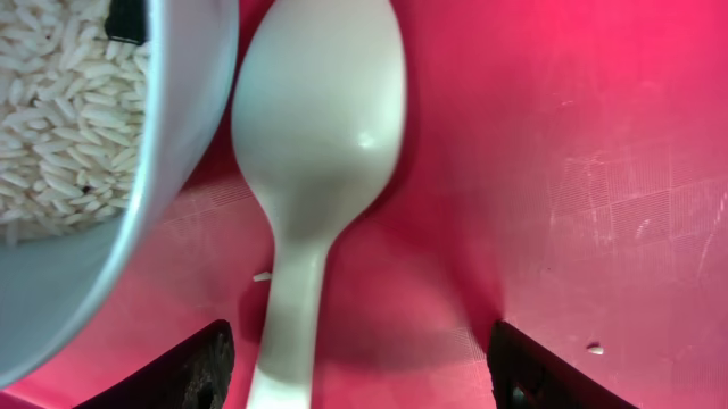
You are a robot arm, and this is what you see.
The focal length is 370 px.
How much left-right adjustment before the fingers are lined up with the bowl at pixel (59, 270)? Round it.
left by 2 inches
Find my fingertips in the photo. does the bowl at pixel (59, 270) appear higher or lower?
higher
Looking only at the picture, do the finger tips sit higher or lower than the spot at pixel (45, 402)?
higher
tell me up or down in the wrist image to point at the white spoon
up
